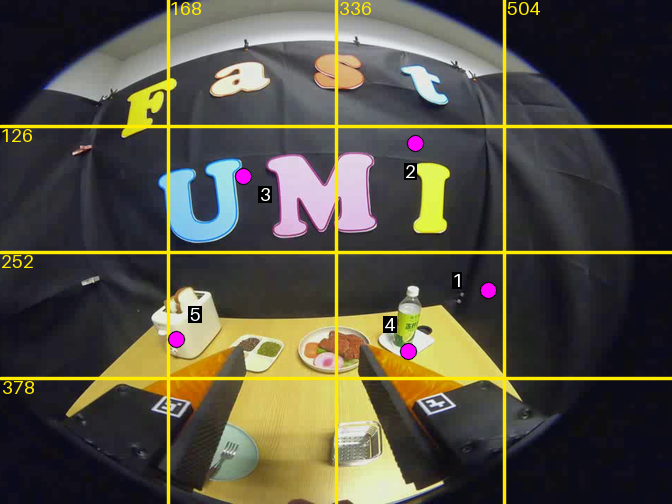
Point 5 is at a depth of 48.0 cm.
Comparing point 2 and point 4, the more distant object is point 2.
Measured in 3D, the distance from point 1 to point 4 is 58.3 cm.
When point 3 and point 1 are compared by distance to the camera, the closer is point 3.
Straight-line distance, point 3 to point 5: 62.4 cm.
